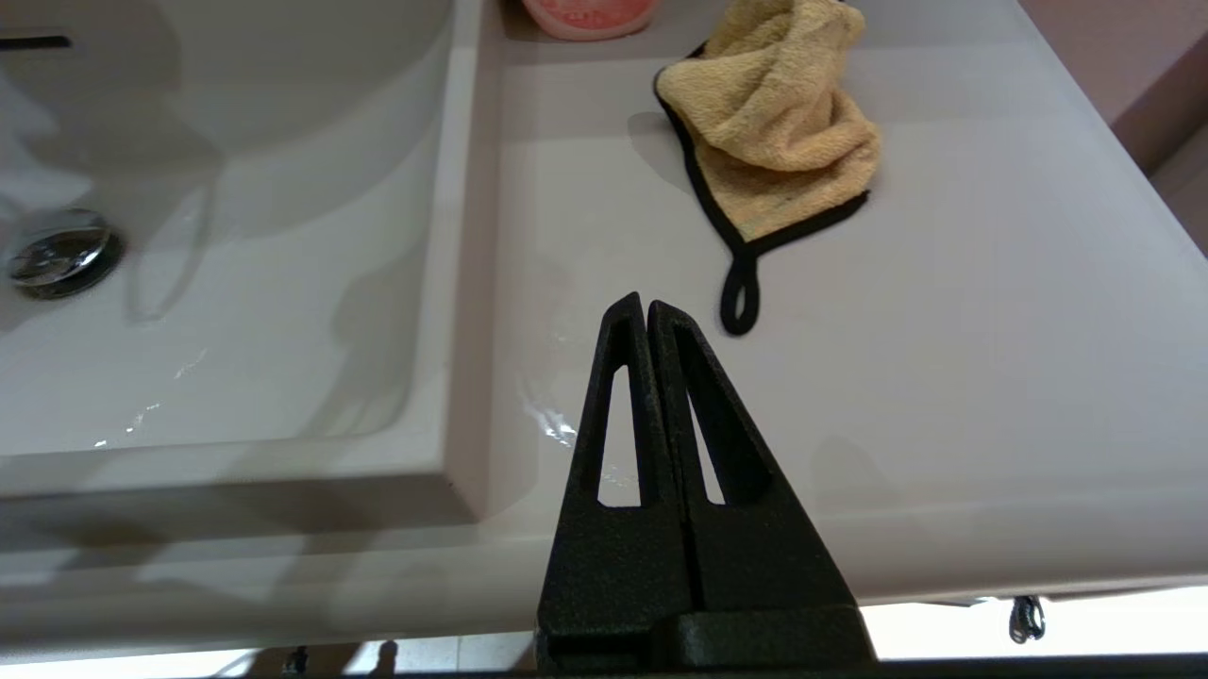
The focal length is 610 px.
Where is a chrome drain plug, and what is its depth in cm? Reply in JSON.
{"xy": [62, 250], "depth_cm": 39.1}
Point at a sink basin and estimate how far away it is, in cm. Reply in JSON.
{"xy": [284, 284], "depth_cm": 35.4}
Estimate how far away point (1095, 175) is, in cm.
34.2
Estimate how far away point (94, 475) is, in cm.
21.7
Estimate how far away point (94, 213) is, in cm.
41.0
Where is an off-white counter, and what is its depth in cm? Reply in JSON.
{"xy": [943, 329], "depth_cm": 29.7}
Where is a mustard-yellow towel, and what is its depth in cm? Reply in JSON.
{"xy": [775, 124], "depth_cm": 30.1}
